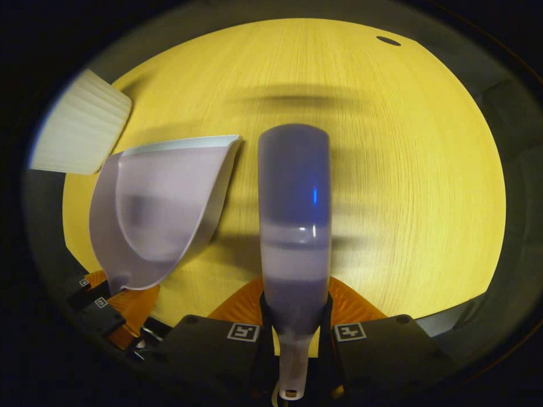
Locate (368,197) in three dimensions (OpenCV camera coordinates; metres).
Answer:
(0.081, -0.006, 0.138)

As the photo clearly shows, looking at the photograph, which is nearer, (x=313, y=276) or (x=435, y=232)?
(x=313, y=276)

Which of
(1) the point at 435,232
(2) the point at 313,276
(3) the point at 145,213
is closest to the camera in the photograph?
(2) the point at 313,276

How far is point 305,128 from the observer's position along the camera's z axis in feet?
0.277

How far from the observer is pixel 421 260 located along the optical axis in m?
0.124

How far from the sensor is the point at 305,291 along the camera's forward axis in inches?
3.36

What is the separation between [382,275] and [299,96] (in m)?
0.214

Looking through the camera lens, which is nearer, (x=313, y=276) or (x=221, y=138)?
(x=313, y=276)

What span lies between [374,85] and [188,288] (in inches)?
13.04

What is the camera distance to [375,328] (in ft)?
0.182

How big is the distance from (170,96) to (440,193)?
0.361 meters

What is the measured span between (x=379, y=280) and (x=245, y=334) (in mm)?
133

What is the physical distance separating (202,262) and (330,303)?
12.7 cm

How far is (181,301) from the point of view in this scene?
170 mm

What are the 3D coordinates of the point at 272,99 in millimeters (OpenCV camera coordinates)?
(-2, -120, 157)

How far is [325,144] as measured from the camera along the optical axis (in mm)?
87

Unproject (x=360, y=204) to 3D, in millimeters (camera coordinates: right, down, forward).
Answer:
(74, 1, 139)

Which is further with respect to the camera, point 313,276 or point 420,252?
point 420,252

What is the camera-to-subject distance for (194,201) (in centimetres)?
16.0

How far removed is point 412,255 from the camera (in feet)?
0.414

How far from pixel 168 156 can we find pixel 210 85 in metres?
0.115

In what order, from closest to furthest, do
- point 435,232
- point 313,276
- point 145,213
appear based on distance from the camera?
point 313,276, point 435,232, point 145,213

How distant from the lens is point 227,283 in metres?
0.159
